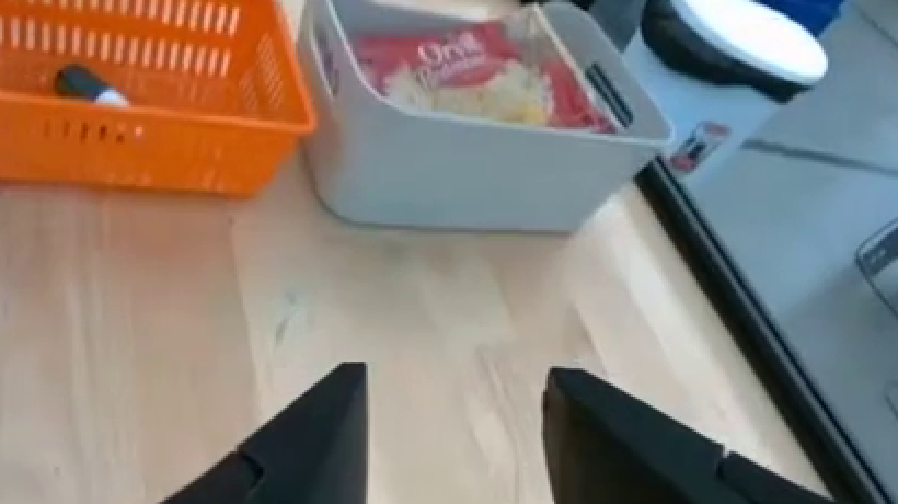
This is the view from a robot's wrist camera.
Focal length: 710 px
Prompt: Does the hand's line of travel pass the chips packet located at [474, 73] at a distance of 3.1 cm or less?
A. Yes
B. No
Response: B

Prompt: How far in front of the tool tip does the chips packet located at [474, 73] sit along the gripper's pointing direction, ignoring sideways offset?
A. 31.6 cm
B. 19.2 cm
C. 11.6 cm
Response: A

